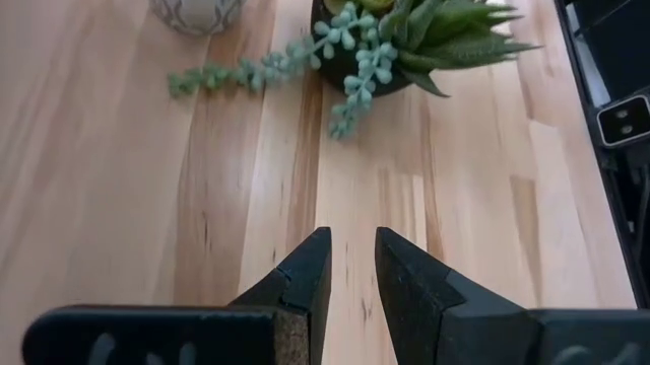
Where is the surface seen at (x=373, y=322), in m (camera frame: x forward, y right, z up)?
(0.211, 0.030, -0.089)

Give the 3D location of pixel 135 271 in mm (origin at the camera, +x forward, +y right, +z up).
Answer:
(175, -102, -46)

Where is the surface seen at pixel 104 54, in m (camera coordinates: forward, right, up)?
(0.206, -0.141, 0.083)

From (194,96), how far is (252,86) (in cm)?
4.0

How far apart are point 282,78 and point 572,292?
0.986 ft

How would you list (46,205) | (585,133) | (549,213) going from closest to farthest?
(46,205) < (549,213) < (585,133)

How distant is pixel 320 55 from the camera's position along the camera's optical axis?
0.714 ft

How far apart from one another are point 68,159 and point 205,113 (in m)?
0.08

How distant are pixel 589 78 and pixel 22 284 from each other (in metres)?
0.55

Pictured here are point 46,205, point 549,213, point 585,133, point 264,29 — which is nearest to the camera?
point 46,205

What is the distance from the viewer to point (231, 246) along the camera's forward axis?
196 millimetres

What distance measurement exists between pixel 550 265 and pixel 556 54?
0.27m

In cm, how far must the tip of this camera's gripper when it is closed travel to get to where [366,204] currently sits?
12.9

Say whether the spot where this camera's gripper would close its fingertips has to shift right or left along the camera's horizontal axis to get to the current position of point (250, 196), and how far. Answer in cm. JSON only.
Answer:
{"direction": "left", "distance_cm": 5.9}

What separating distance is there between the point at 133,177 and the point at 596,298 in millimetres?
378

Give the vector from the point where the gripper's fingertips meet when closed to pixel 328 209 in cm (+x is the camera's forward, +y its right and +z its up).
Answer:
(11.6, -0.9, 0.3)

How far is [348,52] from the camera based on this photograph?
206 millimetres

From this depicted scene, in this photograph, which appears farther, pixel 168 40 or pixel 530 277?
pixel 530 277

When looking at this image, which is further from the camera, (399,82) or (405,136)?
(405,136)

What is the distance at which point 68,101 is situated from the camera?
19.0cm

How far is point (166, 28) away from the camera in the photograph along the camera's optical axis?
22.7 cm

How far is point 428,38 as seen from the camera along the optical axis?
188mm

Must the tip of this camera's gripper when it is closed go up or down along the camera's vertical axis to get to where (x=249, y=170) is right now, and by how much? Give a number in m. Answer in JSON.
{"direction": "up", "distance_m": 0.029}

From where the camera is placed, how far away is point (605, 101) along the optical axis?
1.264ft

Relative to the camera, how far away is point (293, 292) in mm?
64

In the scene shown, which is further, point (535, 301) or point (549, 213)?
point (549, 213)

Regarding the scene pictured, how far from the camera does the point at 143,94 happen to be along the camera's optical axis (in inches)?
8.14
